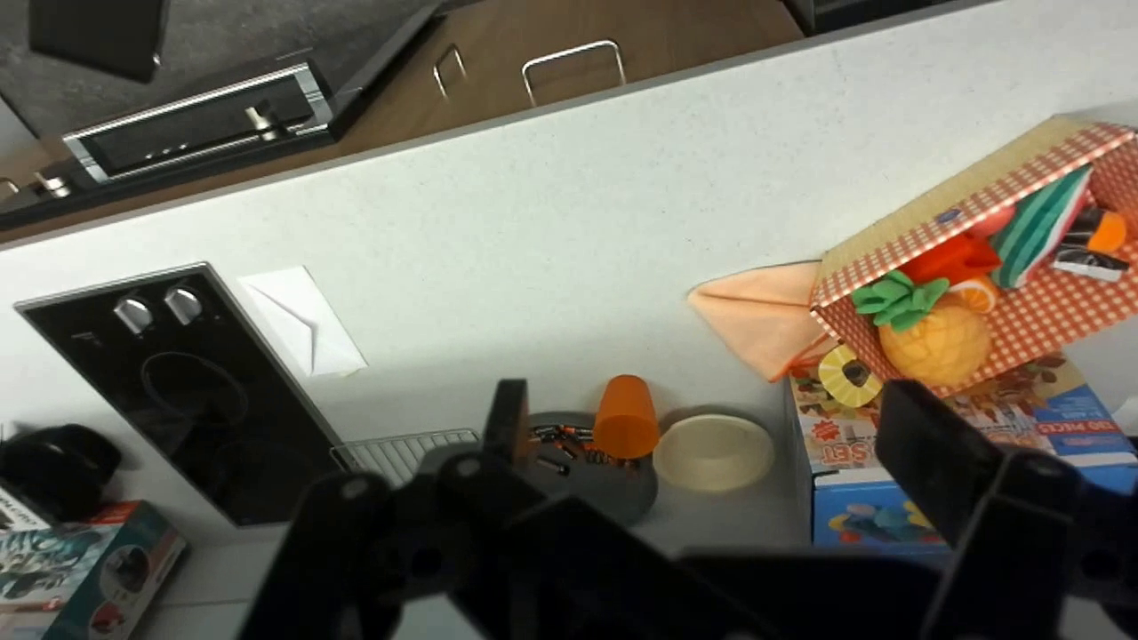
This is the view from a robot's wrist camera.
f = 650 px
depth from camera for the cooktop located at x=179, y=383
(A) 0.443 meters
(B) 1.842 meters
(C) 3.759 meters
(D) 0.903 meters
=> (D)
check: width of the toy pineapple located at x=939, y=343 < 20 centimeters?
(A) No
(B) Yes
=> (B)
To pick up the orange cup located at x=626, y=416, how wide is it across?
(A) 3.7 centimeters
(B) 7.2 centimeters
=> (B)
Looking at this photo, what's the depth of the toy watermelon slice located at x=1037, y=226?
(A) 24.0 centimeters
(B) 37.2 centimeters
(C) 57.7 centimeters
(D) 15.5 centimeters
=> (C)
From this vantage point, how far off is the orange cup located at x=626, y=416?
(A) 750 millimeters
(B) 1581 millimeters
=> (A)
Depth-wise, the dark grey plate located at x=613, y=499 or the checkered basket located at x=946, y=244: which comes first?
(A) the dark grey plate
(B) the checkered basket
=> (B)
